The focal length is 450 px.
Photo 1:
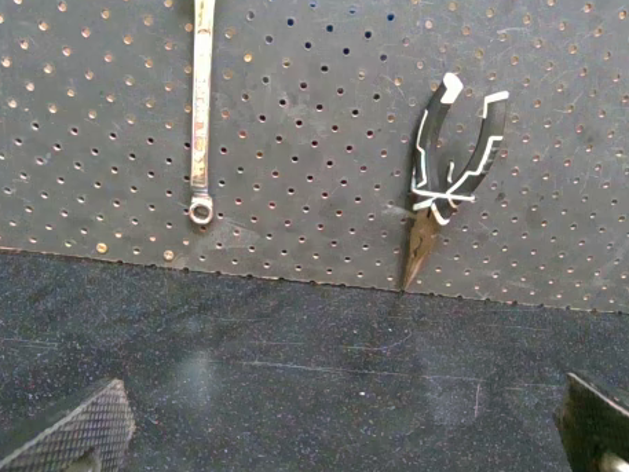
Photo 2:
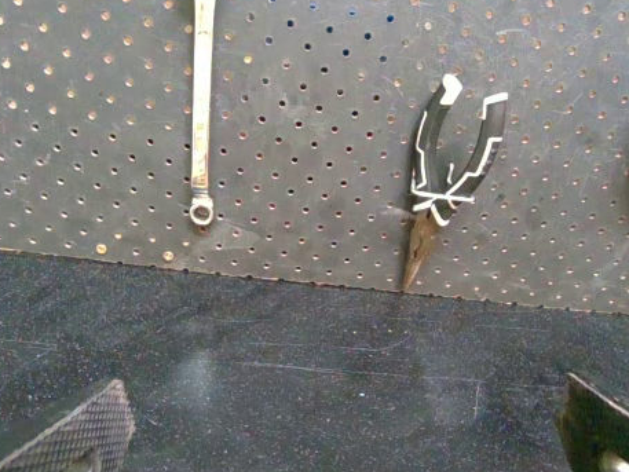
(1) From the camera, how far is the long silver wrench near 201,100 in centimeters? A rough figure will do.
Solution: It's about 31cm away.
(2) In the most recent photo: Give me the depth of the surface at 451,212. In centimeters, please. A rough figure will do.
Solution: Roughly 32cm.
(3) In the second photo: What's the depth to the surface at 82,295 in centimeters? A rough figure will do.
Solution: Its depth is about 33cm.
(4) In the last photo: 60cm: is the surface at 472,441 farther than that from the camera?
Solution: No.
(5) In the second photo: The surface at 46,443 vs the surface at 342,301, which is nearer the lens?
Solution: The surface at 46,443 is in front.
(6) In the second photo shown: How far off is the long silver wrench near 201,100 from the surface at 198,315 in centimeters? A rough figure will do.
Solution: approx 15cm
